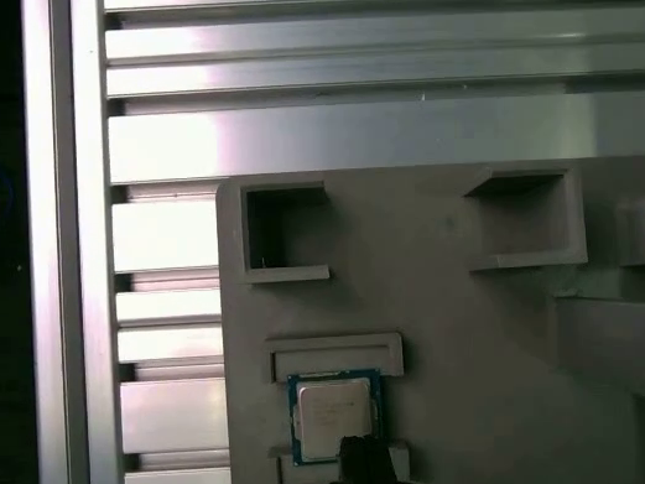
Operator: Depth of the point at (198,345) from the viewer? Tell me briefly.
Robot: The camera depth at the point at (198,345) is 0.217 metres.
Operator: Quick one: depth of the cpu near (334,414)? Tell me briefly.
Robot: The cpu near (334,414) is at a depth of 0.194 metres.
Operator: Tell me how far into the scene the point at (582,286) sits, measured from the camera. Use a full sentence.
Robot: From the viewpoint of this photo, the point at (582,286) is 0.212 metres away.
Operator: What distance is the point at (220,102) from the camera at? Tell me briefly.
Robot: The point at (220,102) is at a depth of 0.227 metres.
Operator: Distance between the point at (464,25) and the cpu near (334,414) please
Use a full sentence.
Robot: The direct distance between the point at (464,25) and the cpu near (334,414) works out to 0.183 metres.
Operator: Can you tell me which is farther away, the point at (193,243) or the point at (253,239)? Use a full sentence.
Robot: Of the point at (193,243) and the point at (253,239), the one sitting further away is the point at (193,243).
